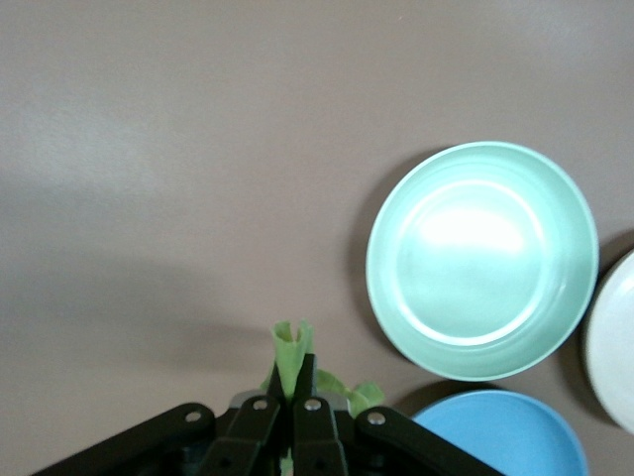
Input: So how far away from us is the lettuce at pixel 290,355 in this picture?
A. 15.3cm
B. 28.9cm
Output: A. 15.3cm
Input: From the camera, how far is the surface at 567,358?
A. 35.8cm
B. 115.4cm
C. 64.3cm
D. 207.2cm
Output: A. 35.8cm
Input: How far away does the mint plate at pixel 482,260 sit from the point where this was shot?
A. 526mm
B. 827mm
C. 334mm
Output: C. 334mm
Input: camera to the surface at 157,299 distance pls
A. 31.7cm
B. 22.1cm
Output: A. 31.7cm
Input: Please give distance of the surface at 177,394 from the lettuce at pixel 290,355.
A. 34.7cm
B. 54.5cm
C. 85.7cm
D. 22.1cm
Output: D. 22.1cm
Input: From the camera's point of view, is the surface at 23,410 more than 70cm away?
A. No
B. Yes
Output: A. No
